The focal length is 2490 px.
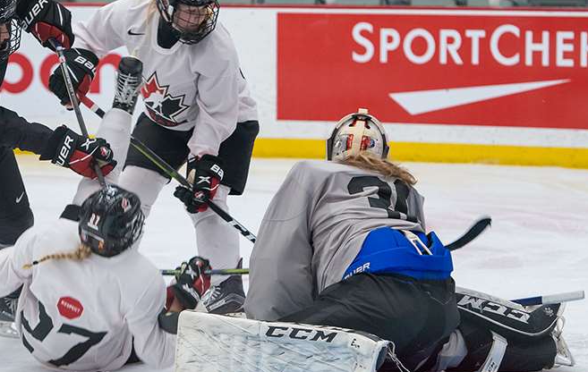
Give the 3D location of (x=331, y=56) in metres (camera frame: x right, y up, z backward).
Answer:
(0.23, 0.81, -15.50)

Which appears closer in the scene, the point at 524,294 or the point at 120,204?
the point at 120,204

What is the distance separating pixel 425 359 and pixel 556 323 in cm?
49

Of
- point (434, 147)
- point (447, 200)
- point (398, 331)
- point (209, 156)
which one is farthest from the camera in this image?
point (434, 147)

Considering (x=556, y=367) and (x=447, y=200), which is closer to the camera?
(x=556, y=367)

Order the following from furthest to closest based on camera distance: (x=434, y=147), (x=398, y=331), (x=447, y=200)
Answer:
1. (x=434, y=147)
2. (x=447, y=200)
3. (x=398, y=331)

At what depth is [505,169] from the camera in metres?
14.9

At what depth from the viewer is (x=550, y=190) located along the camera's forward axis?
1354 centimetres

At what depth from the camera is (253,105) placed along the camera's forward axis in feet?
27.8

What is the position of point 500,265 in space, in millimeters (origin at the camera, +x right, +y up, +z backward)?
(820, -314, -9871)

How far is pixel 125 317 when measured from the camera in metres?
6.43

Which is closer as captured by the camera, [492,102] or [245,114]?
[245,114]

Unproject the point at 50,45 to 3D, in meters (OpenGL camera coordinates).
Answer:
(-0.78, 0.45, -7.98)

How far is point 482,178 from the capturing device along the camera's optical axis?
14.3m

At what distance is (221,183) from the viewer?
27.2 ft

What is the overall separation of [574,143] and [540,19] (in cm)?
78

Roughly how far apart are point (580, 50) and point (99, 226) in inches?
352

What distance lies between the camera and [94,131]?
1604 cm

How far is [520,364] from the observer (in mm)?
6741

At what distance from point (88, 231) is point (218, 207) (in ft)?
6.17

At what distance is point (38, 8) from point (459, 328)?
6.48 ft

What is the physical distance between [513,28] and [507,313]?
8.34m

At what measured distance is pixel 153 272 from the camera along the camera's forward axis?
6.46 metres
